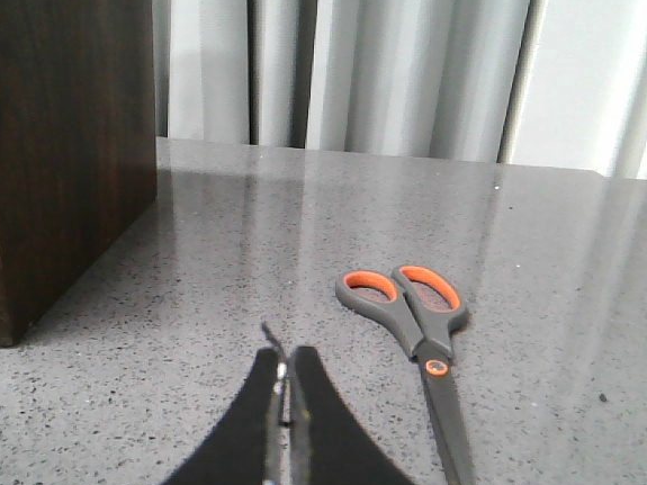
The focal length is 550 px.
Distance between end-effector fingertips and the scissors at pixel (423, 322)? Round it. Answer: Something like 21 cm.
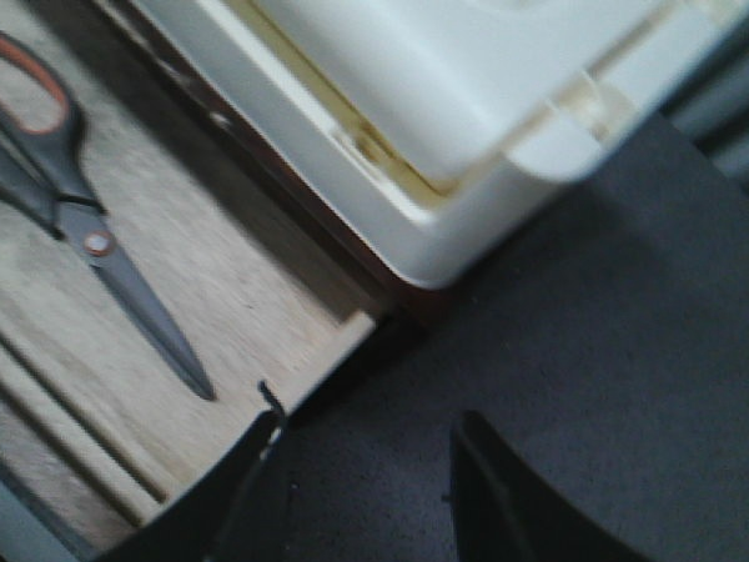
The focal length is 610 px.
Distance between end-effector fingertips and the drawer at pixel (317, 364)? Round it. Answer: Something like 11 cm.
